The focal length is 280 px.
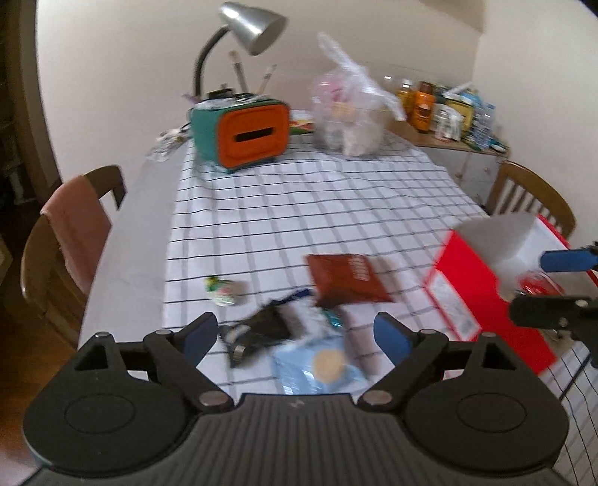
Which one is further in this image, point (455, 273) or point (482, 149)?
point (482, 149)

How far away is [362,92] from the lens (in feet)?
1.76

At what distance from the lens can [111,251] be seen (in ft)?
1.25

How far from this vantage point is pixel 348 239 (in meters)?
0.45

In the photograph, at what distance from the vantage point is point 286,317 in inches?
12.14

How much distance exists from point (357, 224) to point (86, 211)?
58.7 centimetres

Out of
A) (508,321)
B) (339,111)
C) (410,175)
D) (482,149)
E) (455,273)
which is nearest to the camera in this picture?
(508,321)

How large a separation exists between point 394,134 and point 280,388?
883 mm

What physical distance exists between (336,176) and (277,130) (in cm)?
16.7

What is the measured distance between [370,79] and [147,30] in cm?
73.0

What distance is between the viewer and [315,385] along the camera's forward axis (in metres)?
0.25

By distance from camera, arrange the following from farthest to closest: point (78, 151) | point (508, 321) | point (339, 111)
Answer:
point (78, 151) > point (339, 111) > point (508, 321)

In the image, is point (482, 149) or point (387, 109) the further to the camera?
point (482, 149)

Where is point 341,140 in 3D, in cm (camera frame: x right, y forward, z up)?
(11.2, 66.6, 27.6)

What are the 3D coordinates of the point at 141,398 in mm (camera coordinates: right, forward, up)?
(-38, 53, -36)

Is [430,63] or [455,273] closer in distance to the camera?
[455,273]

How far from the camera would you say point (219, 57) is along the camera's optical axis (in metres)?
0.75

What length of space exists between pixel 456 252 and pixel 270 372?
25.7 centimetres

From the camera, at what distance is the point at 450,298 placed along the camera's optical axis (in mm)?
322

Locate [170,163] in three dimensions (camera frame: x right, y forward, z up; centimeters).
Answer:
(-30.7, 61.1, 20.9)

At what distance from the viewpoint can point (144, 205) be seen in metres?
0.48

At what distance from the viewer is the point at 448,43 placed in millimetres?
854

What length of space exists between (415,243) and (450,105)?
0.85 m
